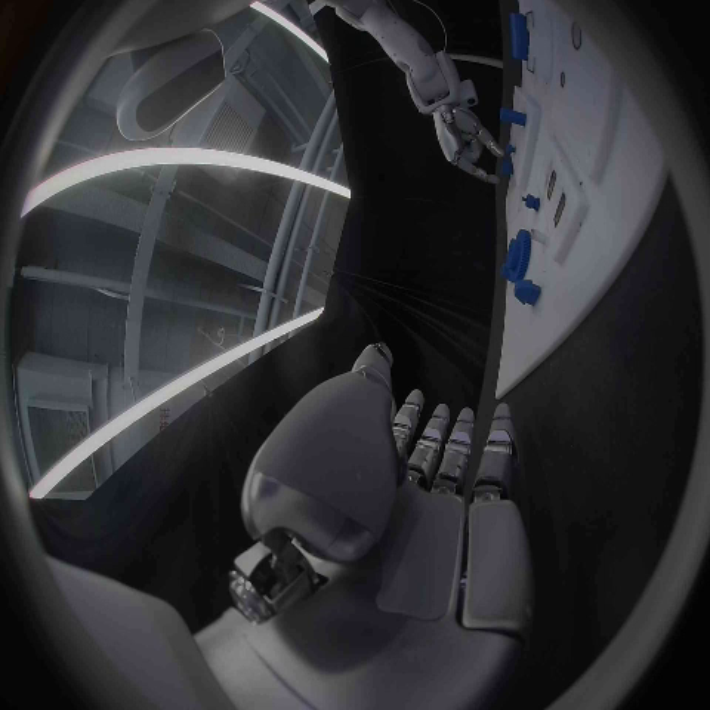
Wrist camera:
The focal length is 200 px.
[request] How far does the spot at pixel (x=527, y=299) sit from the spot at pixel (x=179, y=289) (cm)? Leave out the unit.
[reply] 254.3
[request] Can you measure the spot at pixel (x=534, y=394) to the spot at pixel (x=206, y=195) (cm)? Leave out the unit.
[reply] 273.9
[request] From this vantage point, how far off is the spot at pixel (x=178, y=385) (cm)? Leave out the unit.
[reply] 110.5
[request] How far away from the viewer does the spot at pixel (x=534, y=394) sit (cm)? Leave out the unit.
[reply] 11.6
